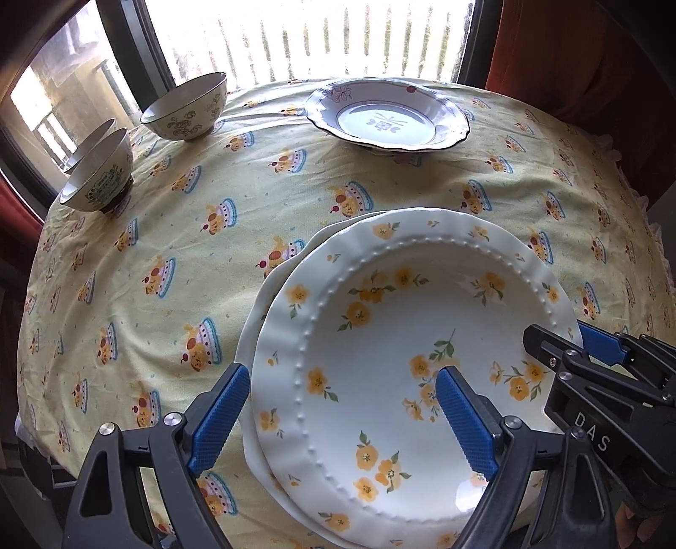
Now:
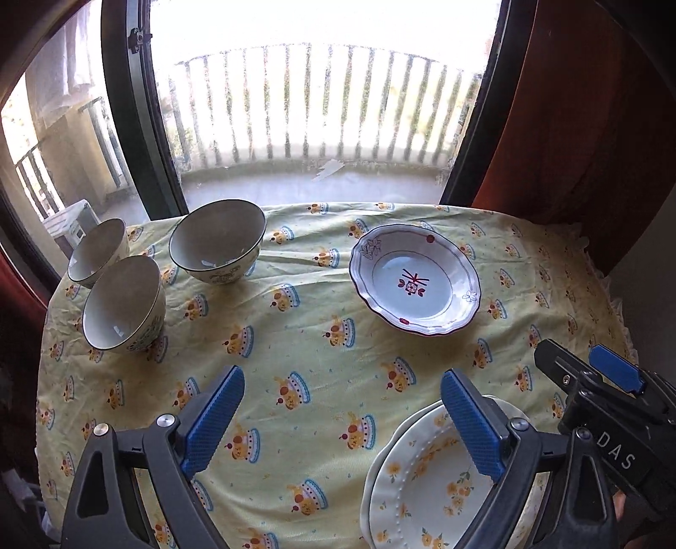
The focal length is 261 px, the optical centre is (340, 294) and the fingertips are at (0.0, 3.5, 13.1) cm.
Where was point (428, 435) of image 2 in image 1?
[361, 249]
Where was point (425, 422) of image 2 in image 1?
[359, 229]
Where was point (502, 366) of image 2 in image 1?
[506, 220]
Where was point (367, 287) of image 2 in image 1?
[326, 120]
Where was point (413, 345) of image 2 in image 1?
[376, 172]
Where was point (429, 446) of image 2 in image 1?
[367, 271]
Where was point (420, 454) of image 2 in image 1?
[348, 279]
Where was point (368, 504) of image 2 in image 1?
[250, 350]
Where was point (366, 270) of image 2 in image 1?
[328, 109]
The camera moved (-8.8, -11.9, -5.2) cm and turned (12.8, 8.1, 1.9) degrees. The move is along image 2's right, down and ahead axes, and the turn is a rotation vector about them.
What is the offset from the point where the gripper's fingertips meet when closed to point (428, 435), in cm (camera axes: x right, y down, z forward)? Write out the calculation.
Same point in image 1: (361, 249)
Lens distortion: too large to triangulate
Estimated depth: about 19.1 cm
Right of the camera: about 7.5 cm
Down from the camera: about 12.1 cm
Offset = (right, down, depth) - fingertips = (7.5, 12.1, 19.1) - (0.0, 3.5, 13.1) = (7.5, 8.6, 6.0) cm
Is that point where the fingertips would close? no
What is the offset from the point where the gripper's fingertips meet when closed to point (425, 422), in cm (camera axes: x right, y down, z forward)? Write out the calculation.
Same point in image 1: (359, 229)
Lens distortion: too large to triangulate
Estimated depth: about 20.3 cm
Right of the camera: about 7.6 cm
Down from the camera: about 11.3 cm
Offset = (right, down, depth) - fingertips = (7.6, 11.3, 20.3) - (0.0, 3.5, 13.1) = (7.6, 7.8, 7.2) cm
Is that point where the fingertips would close? no
